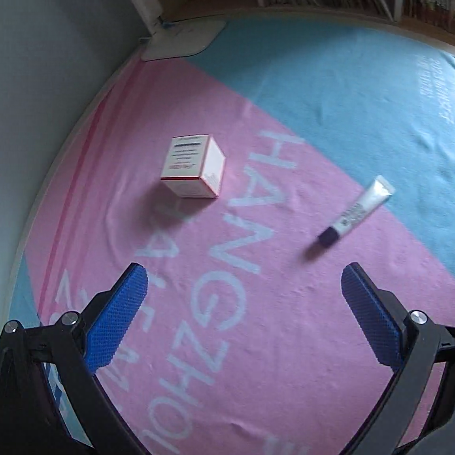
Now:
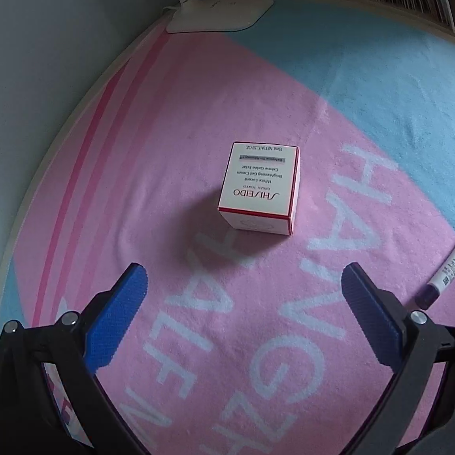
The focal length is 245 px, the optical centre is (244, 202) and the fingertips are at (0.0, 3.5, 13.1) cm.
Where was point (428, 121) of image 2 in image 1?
[339, 102]
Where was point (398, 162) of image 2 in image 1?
[304, 137]
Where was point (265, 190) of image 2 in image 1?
[186, 163]
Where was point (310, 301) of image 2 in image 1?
[230, 244]
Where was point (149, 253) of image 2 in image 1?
[125, 223]
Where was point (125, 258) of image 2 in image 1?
[110, 229]
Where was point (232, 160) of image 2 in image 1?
[170, 148]
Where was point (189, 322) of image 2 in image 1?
[150, 267]
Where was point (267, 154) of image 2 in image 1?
[191, 141]
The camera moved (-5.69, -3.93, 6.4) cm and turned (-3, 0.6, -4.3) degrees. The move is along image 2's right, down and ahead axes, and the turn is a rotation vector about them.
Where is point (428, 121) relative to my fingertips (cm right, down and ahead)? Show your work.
Match in image 1: (339, 102)
Lens distortion: too large to triangulate
Estimated depth ≈ 16.5 cm
Right of the camera ≈ 16.6 cm
Down from the camera ≈ -7.3 cm
From the fingertips = (right, down, depth) − fingertips = (16.6, -7.3, 16.5) − (0.0, 3.5, 13.1) = (16.6, -10.8, 3.4) cm
If I closed now, would that point be between the fingertips? no
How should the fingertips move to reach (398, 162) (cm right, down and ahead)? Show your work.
Match in image 1: (304, 137)
Lens distortion: too large to triangulate
Estimated depth ≈ 15.9 cm
Right of the camera ≈ 11.7 cm
Down from the camera ≈ -3.1 cm
From the fingertips = (right, down, depth) − fingertips = (11.7, -3.1, 15.9) − (0.0, 3.5, 13.1) = (11.7, -6.6, 2.8) cm
If I closed now, would that point be between the fingertips? no
